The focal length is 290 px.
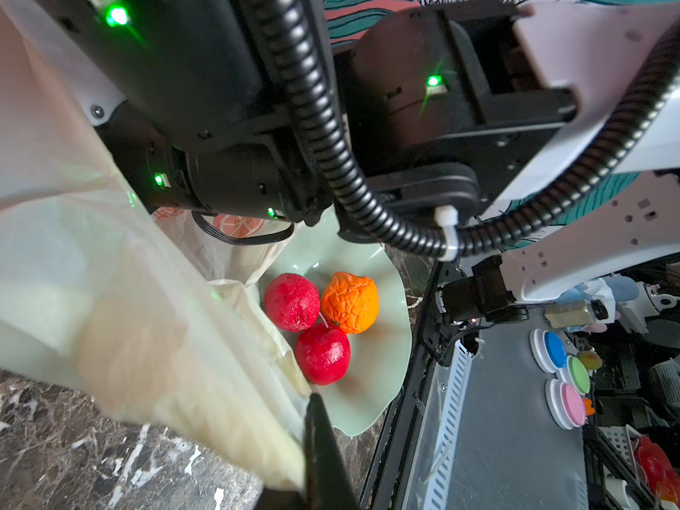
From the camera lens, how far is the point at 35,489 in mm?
172

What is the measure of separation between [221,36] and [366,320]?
29.7cm

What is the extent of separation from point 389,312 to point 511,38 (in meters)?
0.308

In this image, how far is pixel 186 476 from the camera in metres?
0.228

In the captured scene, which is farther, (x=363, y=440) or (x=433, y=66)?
(x=363, y=440)

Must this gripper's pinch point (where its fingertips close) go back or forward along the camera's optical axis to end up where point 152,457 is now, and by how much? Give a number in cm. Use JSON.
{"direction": "forward", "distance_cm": 12.1}

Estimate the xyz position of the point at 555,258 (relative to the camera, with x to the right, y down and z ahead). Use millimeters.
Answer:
(223, 2, 332)

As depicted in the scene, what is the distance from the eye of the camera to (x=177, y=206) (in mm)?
126

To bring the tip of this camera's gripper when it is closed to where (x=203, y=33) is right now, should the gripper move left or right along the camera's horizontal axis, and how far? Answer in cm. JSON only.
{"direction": "left", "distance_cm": 1.9}

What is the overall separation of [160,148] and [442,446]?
1.556 feet

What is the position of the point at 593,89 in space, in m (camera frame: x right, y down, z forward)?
(0.067, -0.042, 0.085)

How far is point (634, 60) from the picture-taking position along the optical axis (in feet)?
0.284

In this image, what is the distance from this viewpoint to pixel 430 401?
43.6 cm

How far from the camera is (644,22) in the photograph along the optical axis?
0.089 meters

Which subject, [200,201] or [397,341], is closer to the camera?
[200,201]

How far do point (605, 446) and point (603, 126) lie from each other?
88.2 cm

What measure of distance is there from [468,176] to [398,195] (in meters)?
0.021

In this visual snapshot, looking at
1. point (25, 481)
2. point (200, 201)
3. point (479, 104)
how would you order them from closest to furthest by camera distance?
point (479, 104) < point (200, 201) < point (25, 481)

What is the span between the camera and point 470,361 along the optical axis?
52.8cm

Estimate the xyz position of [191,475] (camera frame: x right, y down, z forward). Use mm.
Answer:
(-126, 173, 230)

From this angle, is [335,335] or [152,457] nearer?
[152,457]

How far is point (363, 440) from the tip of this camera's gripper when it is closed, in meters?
0.298

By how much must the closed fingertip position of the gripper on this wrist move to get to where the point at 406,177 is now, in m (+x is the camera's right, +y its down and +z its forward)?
(0.030, -0.070, -0.009)

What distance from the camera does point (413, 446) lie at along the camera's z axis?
389mm

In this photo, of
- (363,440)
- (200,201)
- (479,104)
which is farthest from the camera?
(363,440)

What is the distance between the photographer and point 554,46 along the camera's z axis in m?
0.087
